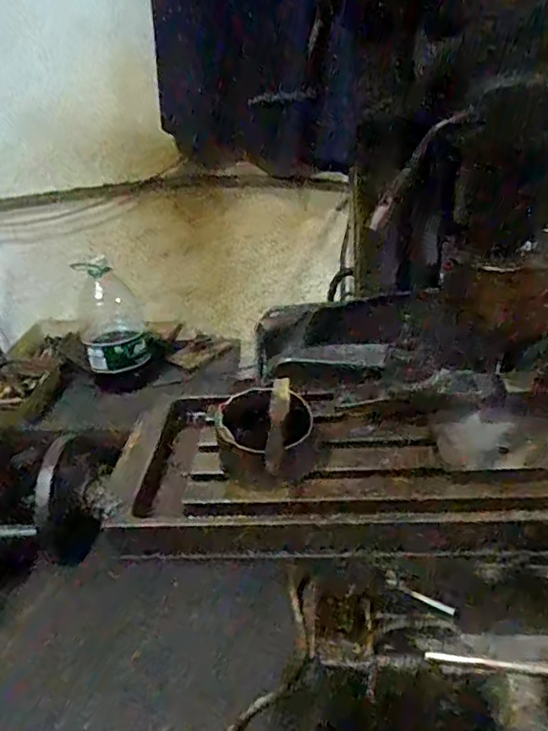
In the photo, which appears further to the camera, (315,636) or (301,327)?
(301,327)

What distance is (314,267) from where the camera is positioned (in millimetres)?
1828

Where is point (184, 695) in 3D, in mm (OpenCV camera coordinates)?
(-197, 730, 1255)

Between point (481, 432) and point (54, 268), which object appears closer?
point (481, 432)

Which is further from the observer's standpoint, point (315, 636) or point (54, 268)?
point (54, 268)

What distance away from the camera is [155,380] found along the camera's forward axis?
5.680ft

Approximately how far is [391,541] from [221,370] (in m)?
1.261

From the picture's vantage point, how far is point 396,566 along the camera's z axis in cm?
57.7

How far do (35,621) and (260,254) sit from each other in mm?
1198

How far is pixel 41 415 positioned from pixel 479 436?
1326 millimetres

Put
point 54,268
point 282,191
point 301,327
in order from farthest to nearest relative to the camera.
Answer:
point 54,268 → point 282,191 → point 301,327

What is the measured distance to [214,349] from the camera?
1768 millimetres

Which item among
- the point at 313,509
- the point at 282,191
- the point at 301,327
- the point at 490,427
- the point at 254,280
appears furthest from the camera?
the point at 254,280

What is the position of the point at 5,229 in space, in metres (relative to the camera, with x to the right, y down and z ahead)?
(-0.970, -0.490, 2.052)

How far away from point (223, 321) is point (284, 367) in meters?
1.194

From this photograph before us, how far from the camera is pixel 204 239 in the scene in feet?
6.138

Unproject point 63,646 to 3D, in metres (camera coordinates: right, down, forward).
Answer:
(-0.477, 0.636, 1.284)

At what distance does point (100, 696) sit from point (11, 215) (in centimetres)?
156.6

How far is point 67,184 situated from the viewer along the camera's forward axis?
1937mm

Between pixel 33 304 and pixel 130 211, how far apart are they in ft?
1.956

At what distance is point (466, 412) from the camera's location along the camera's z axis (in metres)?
0.640

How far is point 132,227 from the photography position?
2034 mm

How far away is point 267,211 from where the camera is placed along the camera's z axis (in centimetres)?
175.6
